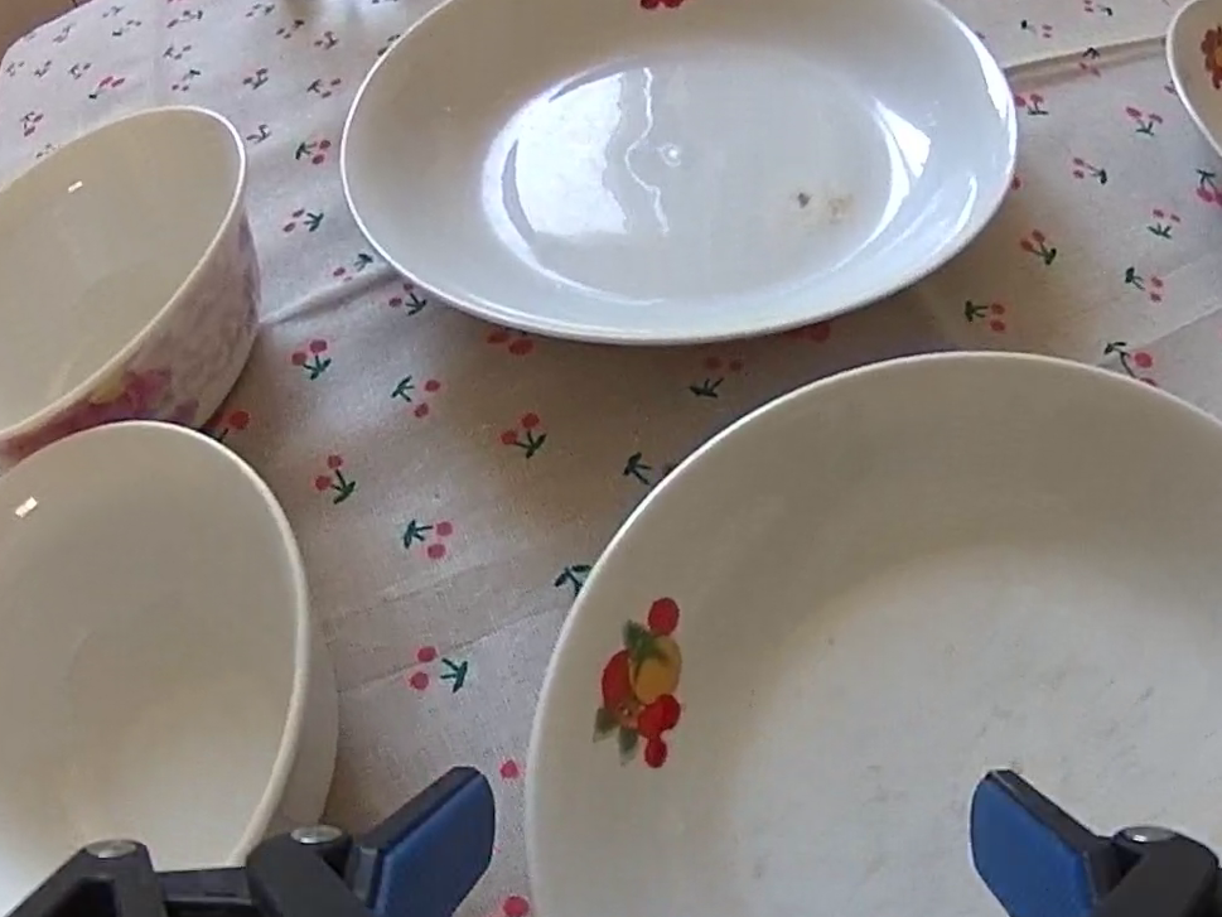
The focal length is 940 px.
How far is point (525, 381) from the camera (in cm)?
22.7
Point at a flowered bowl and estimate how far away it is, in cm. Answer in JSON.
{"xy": [104, 293], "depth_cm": 22.4}
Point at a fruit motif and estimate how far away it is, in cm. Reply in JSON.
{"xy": [636, 685], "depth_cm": 17.4}
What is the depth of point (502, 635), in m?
0.201
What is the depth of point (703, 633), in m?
0.185
